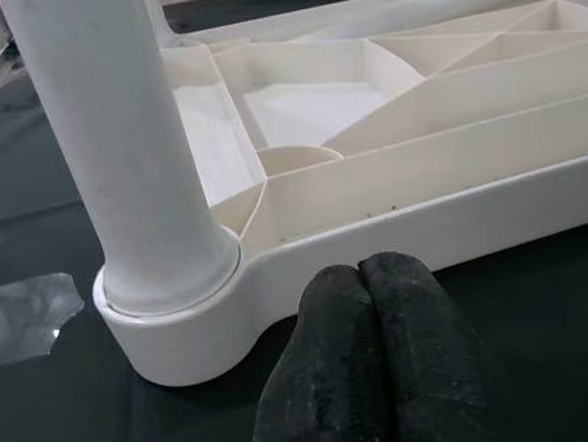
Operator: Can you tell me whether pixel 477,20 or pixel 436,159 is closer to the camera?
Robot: pixel 436,159
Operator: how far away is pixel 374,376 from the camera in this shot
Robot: 6.5cm
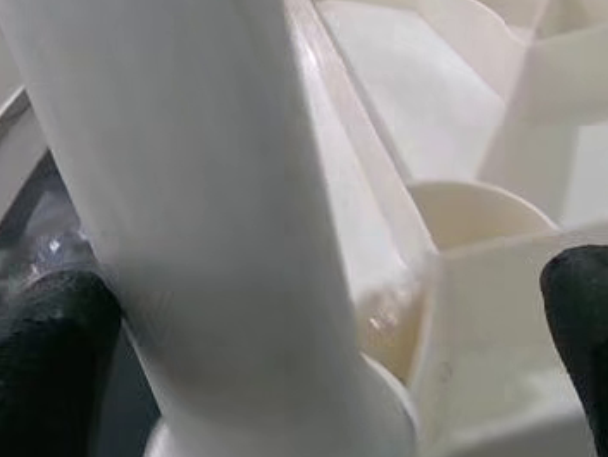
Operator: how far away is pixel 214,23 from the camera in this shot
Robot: 7.5cm
